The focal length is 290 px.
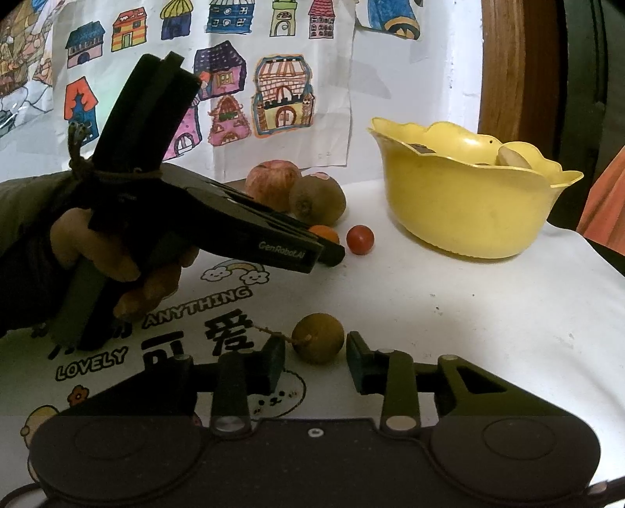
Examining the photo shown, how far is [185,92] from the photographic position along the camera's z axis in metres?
0.111

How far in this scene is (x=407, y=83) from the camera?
0.380 meters

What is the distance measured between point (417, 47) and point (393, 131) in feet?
0.712

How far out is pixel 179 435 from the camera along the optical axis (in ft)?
0.157

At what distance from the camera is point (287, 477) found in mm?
41

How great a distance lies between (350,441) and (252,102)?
1.124ft

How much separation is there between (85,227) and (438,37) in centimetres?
55.4

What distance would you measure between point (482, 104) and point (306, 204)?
375mm

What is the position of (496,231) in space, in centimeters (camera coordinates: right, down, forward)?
(14.6, -3.0, 20.1)

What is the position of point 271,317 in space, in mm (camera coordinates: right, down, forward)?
(-30, 33, 198)

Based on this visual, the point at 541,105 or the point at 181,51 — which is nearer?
the point at 181,51

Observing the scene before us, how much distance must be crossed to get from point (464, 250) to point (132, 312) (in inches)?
10.08

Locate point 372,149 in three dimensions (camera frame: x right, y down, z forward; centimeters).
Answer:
(8.8, -18.1, 41.4)

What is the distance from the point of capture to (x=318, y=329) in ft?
0.511

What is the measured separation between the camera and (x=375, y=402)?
14.3 cm

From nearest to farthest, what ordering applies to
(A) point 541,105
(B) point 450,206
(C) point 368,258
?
(B) point 450,206 → (C) point 368,258 → (A) point 541,105

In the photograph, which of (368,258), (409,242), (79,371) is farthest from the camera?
(409,242)

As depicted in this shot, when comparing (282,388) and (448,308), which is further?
(448,308)

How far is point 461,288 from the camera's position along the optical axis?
21.8cm

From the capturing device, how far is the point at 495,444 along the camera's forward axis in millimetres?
43

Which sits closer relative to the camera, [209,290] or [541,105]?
[209,290]

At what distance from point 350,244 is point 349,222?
64 mm

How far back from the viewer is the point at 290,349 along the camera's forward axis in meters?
0.173
